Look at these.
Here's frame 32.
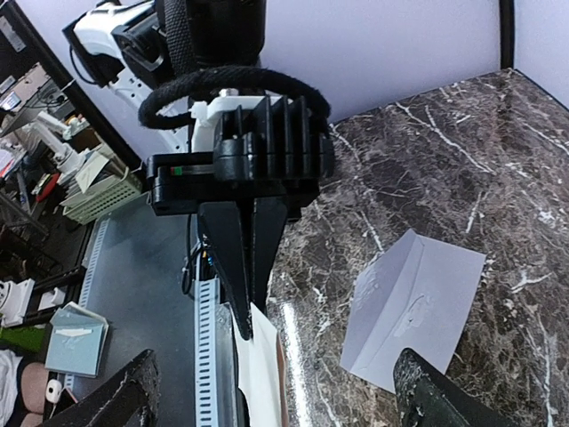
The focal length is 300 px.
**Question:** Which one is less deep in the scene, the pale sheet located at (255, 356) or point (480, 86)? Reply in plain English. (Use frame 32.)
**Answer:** From the camera's viewpoint, the closer of the pale sheet located at (255, 356) and point (480, 86) is the pale sheet located at (255, 356).

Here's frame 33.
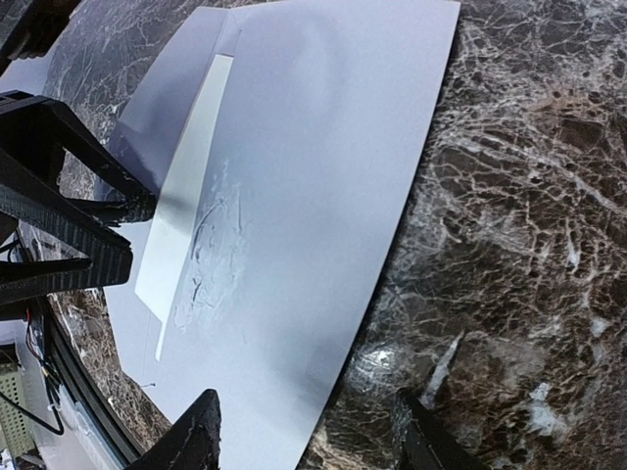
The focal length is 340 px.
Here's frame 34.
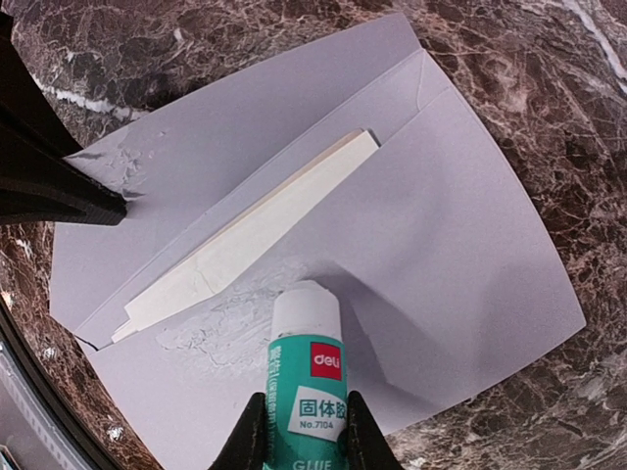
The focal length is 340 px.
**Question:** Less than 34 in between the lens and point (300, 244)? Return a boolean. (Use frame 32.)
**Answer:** True

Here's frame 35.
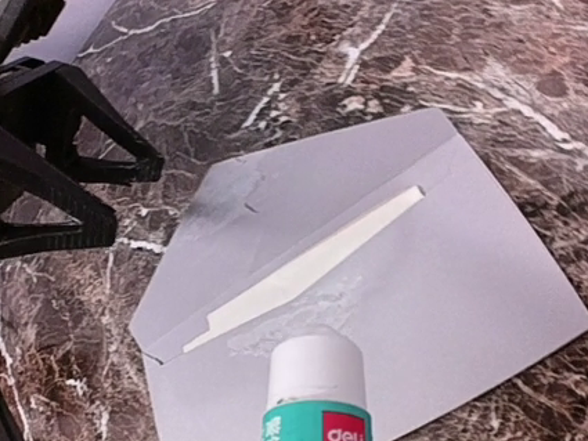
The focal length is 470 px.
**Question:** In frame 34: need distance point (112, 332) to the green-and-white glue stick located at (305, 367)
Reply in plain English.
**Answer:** Straight-line distance, point (112, 332) to the green-and-white glue stick located at (305, 367): 5.0 in.

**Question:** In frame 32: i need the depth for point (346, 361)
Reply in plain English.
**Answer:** The distance between the camera and point (346, 361) comes out to 13.8 in.

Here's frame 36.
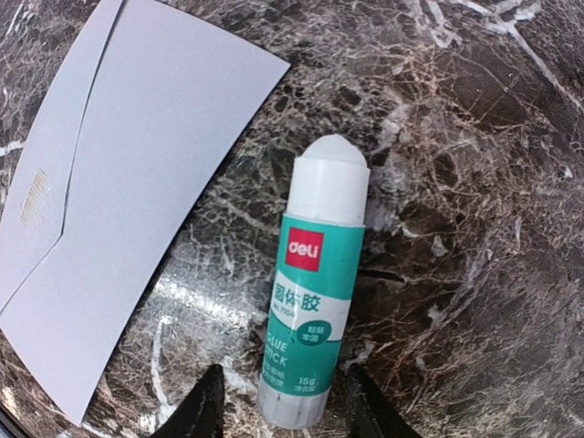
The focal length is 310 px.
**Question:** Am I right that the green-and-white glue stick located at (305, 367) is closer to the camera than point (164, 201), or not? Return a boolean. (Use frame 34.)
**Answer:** True

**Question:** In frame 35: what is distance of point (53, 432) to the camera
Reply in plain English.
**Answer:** The estimated depth of point (53, 432) from the camera is 11.9 in.

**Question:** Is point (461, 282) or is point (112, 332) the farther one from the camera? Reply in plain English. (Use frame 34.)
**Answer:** Out of point (461, 282) and point (112, 332), the one further from the camera is point (112, 332).

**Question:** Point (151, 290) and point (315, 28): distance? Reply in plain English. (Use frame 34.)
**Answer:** Point (151, 290) and point (315, 28) sit about 5.0 in from each other.

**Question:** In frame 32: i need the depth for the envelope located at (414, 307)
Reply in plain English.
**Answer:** Measured from the camera, the envelope located at (414, 307) is 14.1 in away.

